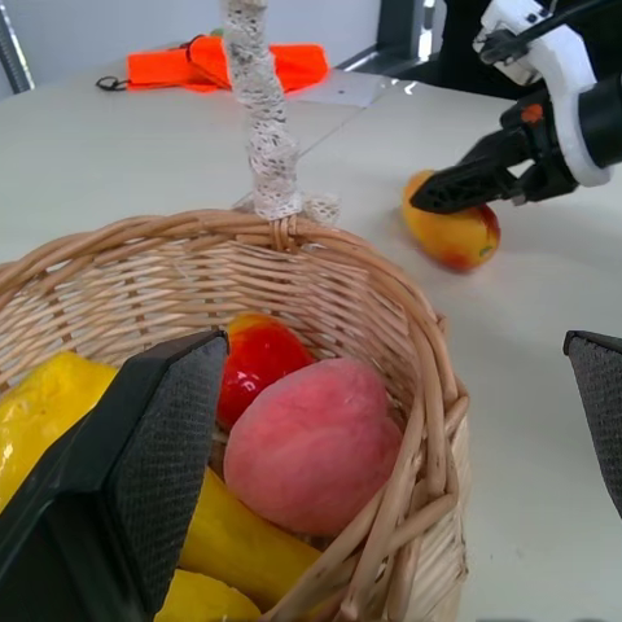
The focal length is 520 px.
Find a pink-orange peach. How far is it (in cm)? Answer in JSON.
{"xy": [311, 443], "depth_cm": 17.5}
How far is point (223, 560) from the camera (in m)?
0.173
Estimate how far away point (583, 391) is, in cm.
9.7
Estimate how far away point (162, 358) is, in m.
0.079
